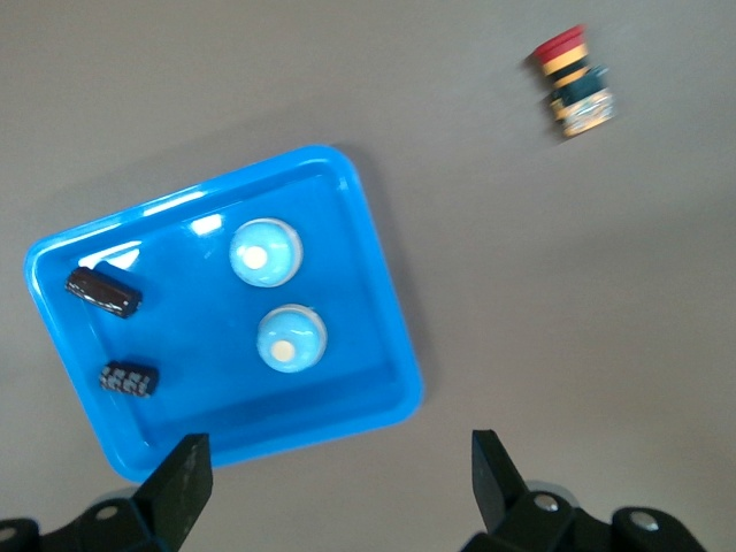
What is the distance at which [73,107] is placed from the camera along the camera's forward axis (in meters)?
0.411

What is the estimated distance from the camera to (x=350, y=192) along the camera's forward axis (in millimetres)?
376

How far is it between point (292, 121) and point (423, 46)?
13.0cm

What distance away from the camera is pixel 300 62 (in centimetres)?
38.8

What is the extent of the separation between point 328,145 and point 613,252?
0.902 ft

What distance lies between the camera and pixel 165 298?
17.34 inches

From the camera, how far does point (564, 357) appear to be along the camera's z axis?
42.3 centimetres

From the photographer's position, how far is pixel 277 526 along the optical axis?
0.486 metres

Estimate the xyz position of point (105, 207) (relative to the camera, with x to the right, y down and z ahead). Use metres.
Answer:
(-0.257, -0.068, 0.428)

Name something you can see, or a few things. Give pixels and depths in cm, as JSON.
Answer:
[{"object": "tray", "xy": [397, 345], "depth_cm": 40.0}]

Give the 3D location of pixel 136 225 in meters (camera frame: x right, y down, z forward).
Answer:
(-0.214, -0.047, 0.405)

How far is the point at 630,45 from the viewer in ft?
1.202

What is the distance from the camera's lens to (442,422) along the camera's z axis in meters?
0.446

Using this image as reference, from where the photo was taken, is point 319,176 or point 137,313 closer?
point 319,176

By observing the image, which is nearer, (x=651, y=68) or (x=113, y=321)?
(x=651, y=68)

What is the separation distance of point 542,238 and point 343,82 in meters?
0.226

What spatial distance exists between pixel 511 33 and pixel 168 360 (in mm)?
444

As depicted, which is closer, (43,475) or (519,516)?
(519,516)
